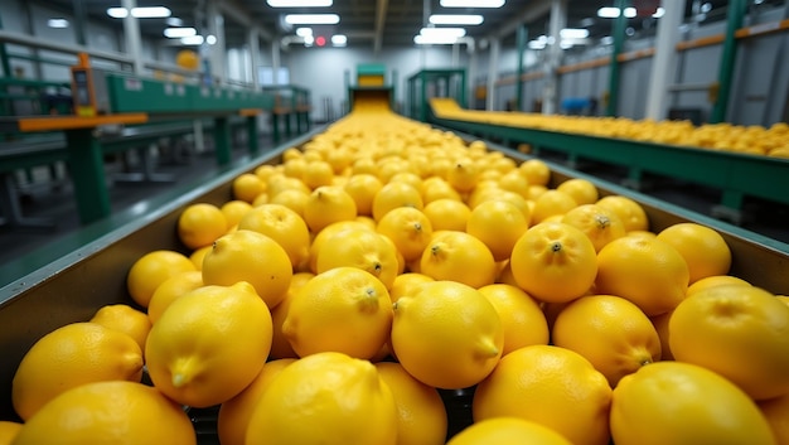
* **the surface at (726, 357) camera distance:** 147 centimetres.
* **the conveyor leg support at (87, 175) depth value:** 312 centimetres.
* **depth reading for the surface at (216, 322):** 149 centimetres.
* **the surface at (201, 349) depth:** 147 centimetres.
* **estimated 3D distance, the surface at (241, 354) to the surface at (726, 357):** 142 centimetres.
